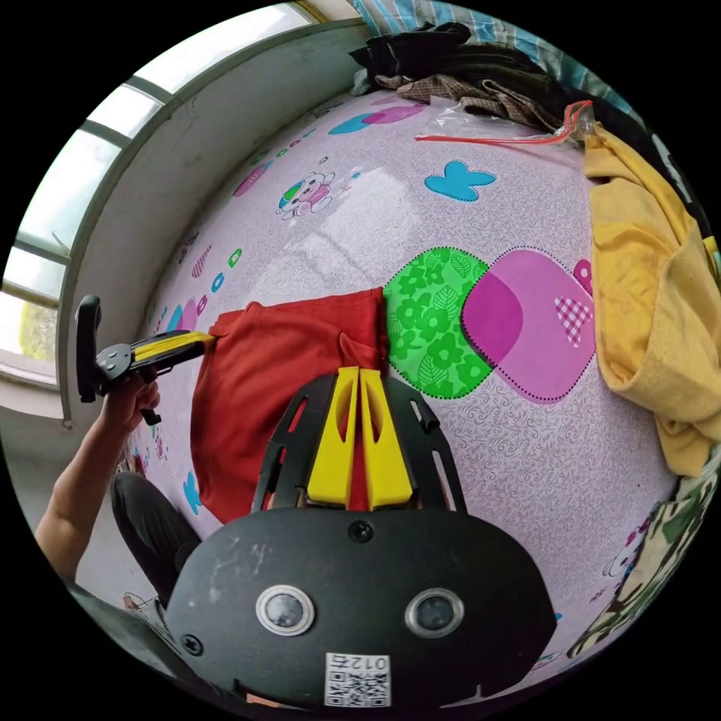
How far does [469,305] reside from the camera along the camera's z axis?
0.16 meters

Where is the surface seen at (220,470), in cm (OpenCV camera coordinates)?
(-17.5, 12.8, 20.6)

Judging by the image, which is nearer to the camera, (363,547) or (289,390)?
(363,547)

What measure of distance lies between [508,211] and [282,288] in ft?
0.90

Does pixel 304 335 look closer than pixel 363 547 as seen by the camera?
No

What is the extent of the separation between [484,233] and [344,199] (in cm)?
18.7

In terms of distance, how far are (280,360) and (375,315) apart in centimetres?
9.8

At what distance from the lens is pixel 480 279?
0.15 metres

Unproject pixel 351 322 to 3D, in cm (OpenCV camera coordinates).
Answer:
(-0.9, -3.8, 17.8)

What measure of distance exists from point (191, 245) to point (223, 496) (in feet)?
2.22

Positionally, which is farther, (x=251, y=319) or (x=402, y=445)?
(x=251, y=319)

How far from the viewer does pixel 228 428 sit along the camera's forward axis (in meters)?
0.20

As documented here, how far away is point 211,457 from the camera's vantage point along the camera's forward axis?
0.21 m

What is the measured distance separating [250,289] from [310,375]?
19.1cm

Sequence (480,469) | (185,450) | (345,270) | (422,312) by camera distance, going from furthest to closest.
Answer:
(185,450) → (345,270) → (422,312) → (480,469)

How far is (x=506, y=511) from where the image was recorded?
4.74 inches

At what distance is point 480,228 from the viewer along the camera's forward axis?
15.9 centimetres

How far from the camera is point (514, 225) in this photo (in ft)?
0.48

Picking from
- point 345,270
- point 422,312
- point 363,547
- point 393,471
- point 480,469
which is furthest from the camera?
point 345,270

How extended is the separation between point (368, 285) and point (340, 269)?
0.04 m

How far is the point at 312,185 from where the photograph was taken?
0.26m

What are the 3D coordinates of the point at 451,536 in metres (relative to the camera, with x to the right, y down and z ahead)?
(0.024, 0.044, 0.041)

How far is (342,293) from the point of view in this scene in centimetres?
20.6
